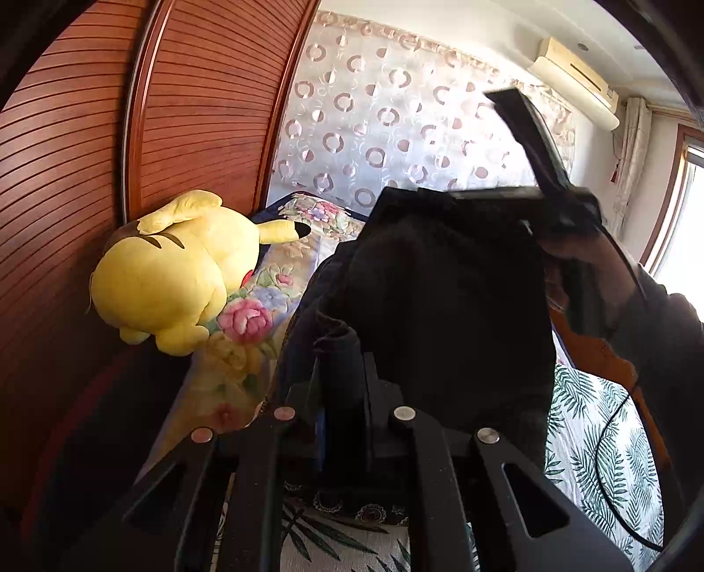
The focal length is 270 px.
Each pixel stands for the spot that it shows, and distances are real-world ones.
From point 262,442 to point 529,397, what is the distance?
144 mm

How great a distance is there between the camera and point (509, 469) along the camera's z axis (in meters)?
0.052

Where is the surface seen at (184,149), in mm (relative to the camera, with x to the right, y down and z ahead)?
(-390, -353, 504)

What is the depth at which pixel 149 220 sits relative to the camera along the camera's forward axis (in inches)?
13.93

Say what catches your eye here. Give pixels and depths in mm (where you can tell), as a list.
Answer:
- patterned white curtain (395,114): 1510 mm
- leaf-print sheet (611,433)
- slatted reddish-brown wooden wardrobe doors (198,110): 477 mm
- small black soft-fabric garment (440,308): 156 mm

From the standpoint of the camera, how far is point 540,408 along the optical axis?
0.118m

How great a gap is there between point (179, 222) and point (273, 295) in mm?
254

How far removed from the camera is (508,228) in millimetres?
186

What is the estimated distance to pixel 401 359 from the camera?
0.450 feet

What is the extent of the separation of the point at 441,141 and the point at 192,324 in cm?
184.5

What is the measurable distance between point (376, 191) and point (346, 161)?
29.8 centimetres

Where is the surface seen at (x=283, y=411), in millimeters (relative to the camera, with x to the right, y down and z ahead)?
(-19, 36, 78)

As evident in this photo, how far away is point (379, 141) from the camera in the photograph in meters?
1.626

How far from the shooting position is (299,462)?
64 millimetres

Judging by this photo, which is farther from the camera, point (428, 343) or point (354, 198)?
point (354, 198)

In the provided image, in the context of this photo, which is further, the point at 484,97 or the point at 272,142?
the point at 484,97

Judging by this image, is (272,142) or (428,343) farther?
(272,142)

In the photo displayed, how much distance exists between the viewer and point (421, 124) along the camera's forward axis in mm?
1517
